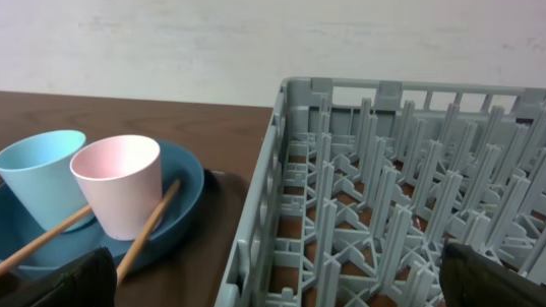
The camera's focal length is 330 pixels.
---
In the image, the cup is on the left.
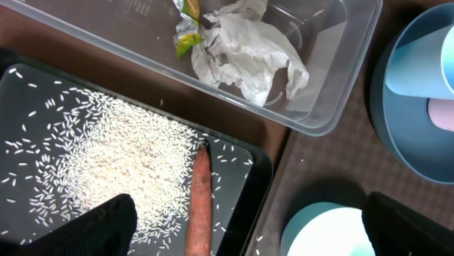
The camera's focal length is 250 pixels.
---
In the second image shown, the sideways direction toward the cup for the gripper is right.
